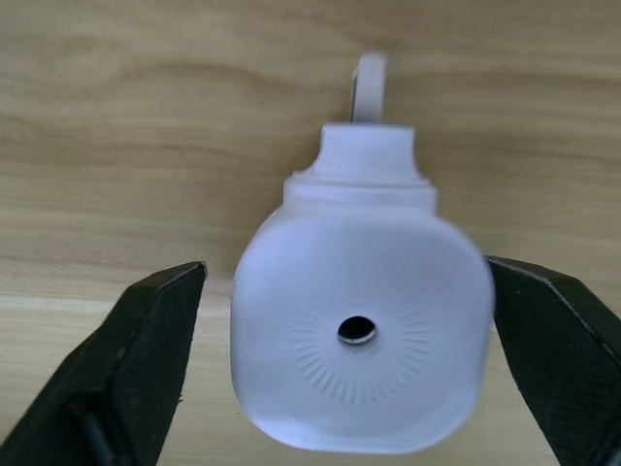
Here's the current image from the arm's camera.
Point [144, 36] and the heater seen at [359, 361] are 4 inches apart.
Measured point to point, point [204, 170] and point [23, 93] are 2 inches apart.
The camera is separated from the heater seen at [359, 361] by 3 inches.
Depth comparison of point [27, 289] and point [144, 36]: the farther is point [27, 289].
